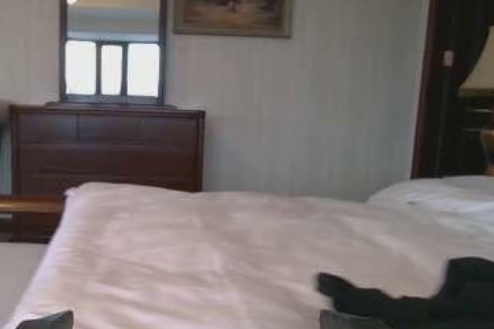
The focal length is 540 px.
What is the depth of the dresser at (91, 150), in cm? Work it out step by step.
Actual size ≈ 112.9 cm
Edges: (13, 150), (202, 150)
Size in the image = 202 - 13 = 189 px
Depth = focal length * actual size / size in the image = 540 * 112.9 / 189 = 322.6 cm
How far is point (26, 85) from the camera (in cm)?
361.6
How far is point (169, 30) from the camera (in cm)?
361.5
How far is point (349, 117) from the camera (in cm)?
379.2
